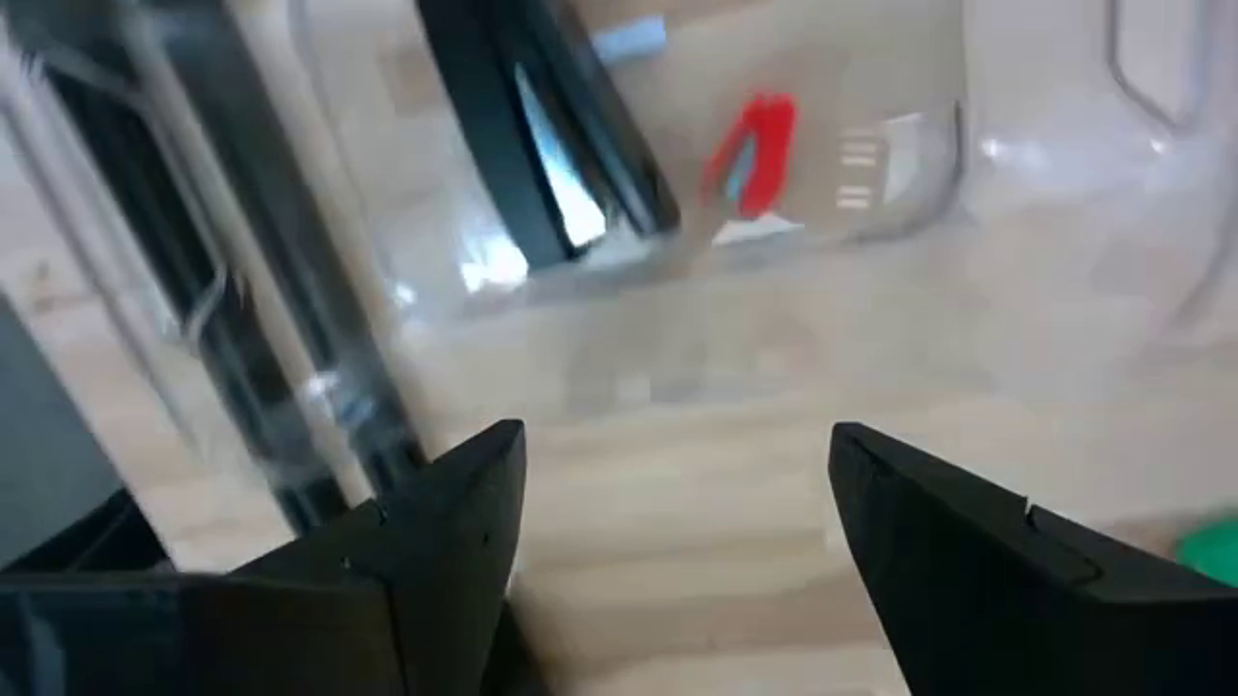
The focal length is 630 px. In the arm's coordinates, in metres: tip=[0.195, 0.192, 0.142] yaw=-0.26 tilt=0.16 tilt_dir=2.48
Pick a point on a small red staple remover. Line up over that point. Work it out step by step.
Small red staple remover: at (753, 151)
Spot straight below the gripper: (704, 299)
Error right in the image ≈ 0.015 m
Error up in the image ≈ 0.055 m
Image right, in the arm's axes = (cos(yaw), sin(yaw)) = (cos(-0.26), sin(-0.26)) = (0.966, -0.257)
Image up, in the arm's axes = (-sin(yaw), cos(yaw)) = (0.257, 0.966)
Move = error right * image right + error up * image up = 0.015 * (0.966, -0.257) + 0.055 * (0.257, 0.966) = (0.029, 0.049) m
Goal = tip + move = (0.195, 0.192) + (0.029, 0.049) = (0.224, 0.241) m
Length of the move = sqrt(0.029^2 + 0.049^2) = 0.057 m
Lined up already (within 0.02 m)? 0.057 >= 0.02, so no
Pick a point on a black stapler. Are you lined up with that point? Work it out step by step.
Black stapler: at (544, 144)
Spot straight below the gripper: (704, 299)
Error right in the image ≈ -0.053 m
Error up in the image ≈ 0.057 m
Image right, in the arm's axes = (cos(yaw), sin(yaw)) = (cos(-0.26), sin(-0.26)) = (0.966, -0.257)
Image up, in the arm's axes = (-sin(yaw), cos(yaw)) = (0.257, 0.966)
Move = error right * image right + error up * image up = -0.053 * (0.966, -0.257) + 0.057 * (0.257, 0.966) = (-0.037, 0.069) m
Goal = tip + move = (0.195, 0.192) + (-0.037, 0.069) = (0.158, 0.261) m
Length of the move = sqrt((-0.037)^2 + 0.069^2) = 0.078 m
Lined up (within 0.02 m)? 0.078 >= 0.02, so no
